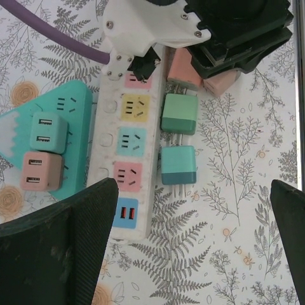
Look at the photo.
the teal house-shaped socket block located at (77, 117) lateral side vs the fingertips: Left
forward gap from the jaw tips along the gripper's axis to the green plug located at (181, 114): 0.148 m
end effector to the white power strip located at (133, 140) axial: 0.121 m
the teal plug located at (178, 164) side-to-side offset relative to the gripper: Left: 0.017 m
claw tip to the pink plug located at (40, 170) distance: 0.185 m
